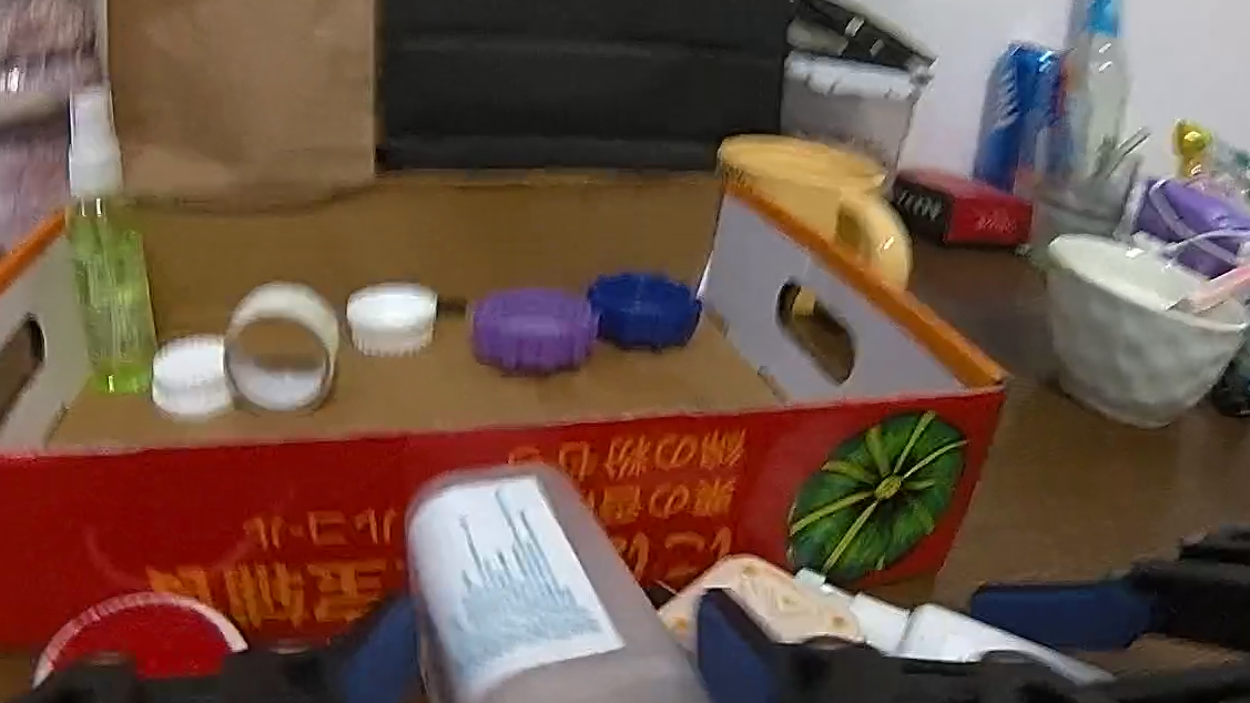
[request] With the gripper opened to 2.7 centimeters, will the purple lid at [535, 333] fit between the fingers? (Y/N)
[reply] N
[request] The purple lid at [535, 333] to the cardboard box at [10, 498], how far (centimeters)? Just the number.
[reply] 22.3
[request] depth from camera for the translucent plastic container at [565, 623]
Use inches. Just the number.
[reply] 5.2
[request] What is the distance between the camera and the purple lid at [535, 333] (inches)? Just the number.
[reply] 13.7
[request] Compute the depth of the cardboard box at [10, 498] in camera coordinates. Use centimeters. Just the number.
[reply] 16.7
